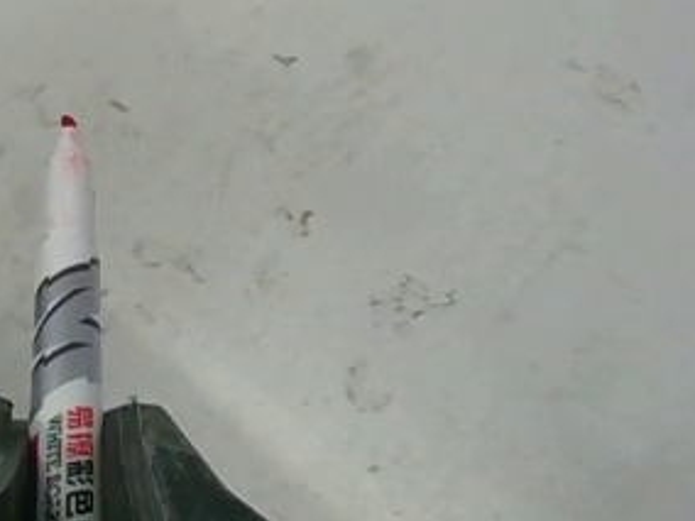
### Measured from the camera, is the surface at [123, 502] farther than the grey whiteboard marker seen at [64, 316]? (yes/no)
No

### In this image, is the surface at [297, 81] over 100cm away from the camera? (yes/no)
No

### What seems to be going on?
A gripper seems to be holding a marker, perhaps to write or draw on the surface.

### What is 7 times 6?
It's 42.

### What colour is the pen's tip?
The tip is dark red.

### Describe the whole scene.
A marker with printed lettering stands at the left, next to dark gripper parts along the bottom edge. Behind it is a plain, pale surface with scattered smudges and dark scuff marks. Nothing else is clearly visible.

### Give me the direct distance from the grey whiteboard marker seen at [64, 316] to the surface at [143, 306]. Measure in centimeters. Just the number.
37.9

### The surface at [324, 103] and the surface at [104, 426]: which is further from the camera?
surface at [324, 103]

